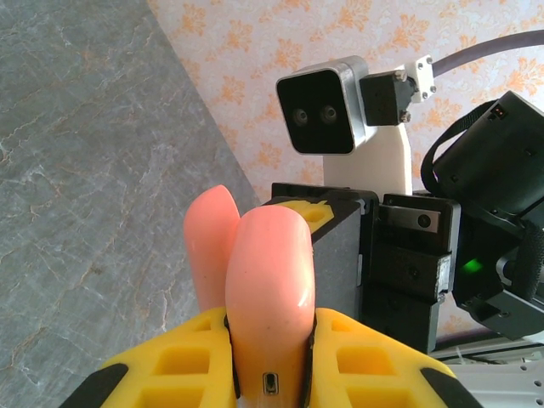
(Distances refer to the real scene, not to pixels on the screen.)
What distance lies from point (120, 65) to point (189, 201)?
20.2 centimetres

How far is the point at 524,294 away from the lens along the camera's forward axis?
209 mm

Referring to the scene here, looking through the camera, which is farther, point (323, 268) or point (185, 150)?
point (185, 150)

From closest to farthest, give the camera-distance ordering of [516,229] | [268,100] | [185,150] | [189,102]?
[516,229] → [185,150] → [189,102] → [268,100]

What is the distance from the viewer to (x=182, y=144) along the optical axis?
1.617 ft

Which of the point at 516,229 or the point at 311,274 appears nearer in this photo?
the point at 311,274

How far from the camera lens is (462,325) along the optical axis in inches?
26.26

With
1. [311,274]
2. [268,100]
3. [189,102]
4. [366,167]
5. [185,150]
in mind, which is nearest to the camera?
[311,274]

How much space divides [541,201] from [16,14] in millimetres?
474

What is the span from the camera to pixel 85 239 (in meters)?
0.310

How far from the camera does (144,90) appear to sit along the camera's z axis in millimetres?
462

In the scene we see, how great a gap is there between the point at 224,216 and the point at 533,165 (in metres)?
0.171

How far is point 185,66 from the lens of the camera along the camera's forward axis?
25.28 inches

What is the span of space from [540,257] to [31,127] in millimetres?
410

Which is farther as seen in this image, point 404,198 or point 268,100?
point 268,100

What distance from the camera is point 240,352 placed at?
7.1cm

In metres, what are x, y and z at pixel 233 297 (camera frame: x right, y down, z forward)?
(-0.007, 0.019, 0.069)

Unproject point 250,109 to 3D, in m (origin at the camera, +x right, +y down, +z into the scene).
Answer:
(-0.034, -0.183, 0.639)

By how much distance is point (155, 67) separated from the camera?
506mm

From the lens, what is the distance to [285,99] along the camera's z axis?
0.170 metres

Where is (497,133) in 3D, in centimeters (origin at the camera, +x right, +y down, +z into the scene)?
(12.5, -3.9, 18.1)

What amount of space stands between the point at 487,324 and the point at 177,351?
0.775 ft

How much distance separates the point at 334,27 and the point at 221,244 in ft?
1.820
